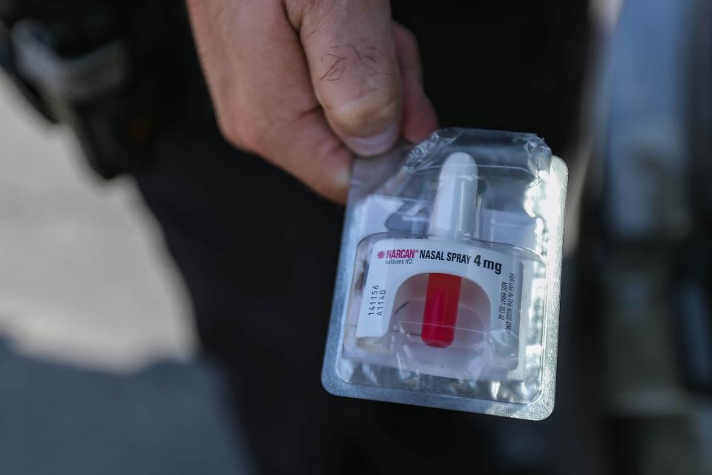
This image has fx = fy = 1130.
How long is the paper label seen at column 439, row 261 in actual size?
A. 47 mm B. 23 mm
A
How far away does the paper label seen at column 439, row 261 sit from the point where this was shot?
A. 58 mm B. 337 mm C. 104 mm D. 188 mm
B
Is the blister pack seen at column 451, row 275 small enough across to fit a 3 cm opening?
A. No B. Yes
A
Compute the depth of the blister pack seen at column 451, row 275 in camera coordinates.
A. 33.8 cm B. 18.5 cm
A
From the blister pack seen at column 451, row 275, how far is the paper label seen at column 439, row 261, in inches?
0.2 in
